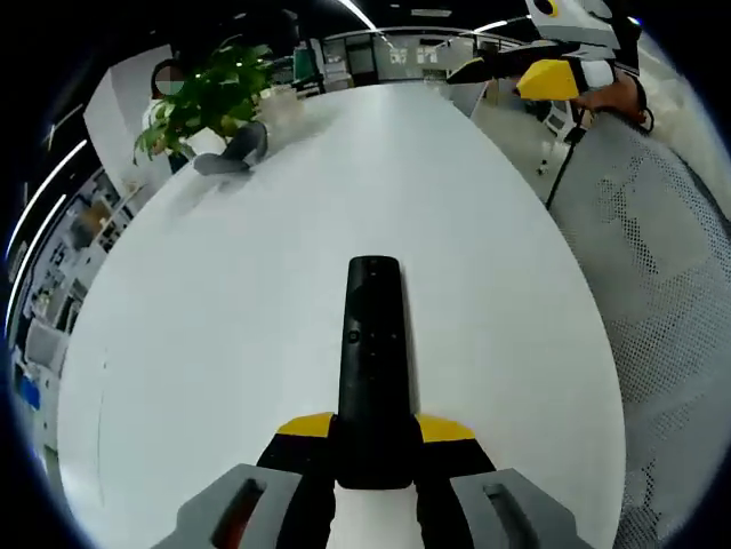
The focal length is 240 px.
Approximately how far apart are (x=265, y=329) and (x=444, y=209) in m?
0.20

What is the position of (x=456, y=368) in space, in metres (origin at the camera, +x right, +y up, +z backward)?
(0.050, -0.049, -0.143)

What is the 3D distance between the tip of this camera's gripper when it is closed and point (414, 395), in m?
0.03

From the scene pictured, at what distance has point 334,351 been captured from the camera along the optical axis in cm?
16.1

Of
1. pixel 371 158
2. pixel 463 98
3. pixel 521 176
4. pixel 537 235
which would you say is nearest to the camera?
pixel 537 235

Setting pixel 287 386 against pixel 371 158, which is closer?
pixel 287 386

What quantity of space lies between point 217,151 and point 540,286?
0.63m

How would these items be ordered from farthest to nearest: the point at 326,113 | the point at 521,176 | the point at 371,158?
the point at 326,113
the point at 371,158
the point at 521,176

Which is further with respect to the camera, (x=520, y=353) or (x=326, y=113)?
(x=326, y=113)

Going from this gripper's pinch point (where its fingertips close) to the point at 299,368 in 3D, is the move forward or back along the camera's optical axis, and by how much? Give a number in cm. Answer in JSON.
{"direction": "forward", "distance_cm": 3.2}

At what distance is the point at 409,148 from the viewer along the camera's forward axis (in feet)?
1.08

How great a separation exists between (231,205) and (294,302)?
0.25m

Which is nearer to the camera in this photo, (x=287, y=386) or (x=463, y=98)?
(x=287, y=386)

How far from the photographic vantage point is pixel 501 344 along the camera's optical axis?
0.481 ft

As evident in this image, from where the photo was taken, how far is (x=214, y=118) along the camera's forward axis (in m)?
0.32

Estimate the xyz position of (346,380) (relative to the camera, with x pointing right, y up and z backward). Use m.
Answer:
(-0.016, -0.046, -0.122)

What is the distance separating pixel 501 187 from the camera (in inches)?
9.74

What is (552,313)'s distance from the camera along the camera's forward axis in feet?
0.50

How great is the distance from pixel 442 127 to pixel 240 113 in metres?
0.42

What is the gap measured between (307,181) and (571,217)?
338 millimetres

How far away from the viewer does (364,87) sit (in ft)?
2.89

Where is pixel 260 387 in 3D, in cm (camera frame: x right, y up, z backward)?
(-8.4, -6.8, -15.1)

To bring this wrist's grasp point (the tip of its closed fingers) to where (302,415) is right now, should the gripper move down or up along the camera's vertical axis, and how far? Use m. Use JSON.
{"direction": "down", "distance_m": 0.030}

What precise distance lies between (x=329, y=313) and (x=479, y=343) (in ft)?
0.36

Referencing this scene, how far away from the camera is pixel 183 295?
216mm

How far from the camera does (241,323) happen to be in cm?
18.4

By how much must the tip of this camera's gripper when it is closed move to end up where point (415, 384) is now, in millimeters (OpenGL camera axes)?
(26, -7, -17)
